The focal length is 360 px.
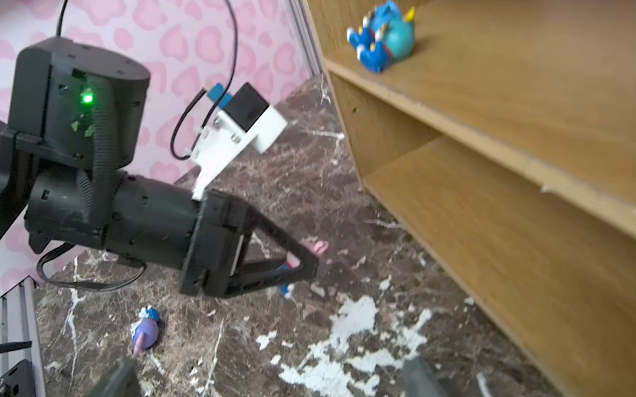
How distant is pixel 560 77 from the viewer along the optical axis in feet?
0.688

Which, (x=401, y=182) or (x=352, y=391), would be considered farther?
(x=401, y=182)

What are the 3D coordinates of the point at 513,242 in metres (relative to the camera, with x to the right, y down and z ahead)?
(0.160, 0.033, 0.331)

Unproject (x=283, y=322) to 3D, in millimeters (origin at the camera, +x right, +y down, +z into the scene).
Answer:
(-36, 113, 363)

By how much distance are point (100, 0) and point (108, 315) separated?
0.480 meters

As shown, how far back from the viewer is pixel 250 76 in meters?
0.784

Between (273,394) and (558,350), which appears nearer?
(558,350)

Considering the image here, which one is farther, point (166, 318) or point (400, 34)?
point (166, 318)

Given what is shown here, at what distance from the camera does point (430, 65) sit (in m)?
0.274

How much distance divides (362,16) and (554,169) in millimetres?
262

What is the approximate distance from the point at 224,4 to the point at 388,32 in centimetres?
55.2

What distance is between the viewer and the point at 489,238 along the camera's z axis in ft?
1.119

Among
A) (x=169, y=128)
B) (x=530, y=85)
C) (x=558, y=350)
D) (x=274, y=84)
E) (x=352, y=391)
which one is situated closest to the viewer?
(x=530, y=85)

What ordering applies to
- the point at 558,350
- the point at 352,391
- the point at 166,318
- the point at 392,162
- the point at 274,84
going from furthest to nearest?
the point at 274,84, the point at 392,162, the point at 166,318, the point at 352,391, the point at 558,350

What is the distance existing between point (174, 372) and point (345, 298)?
0.184 meters

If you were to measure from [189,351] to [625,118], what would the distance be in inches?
14.86

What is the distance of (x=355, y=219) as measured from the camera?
0.440m

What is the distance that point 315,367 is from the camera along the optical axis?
32.1cm

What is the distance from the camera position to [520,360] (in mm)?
285

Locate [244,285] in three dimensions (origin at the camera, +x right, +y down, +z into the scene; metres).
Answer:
(-0.055, 0.058, 0.260)

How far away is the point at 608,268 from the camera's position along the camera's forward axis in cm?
29.4

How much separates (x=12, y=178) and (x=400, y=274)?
1.056ft

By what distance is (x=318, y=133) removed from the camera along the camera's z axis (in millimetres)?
629
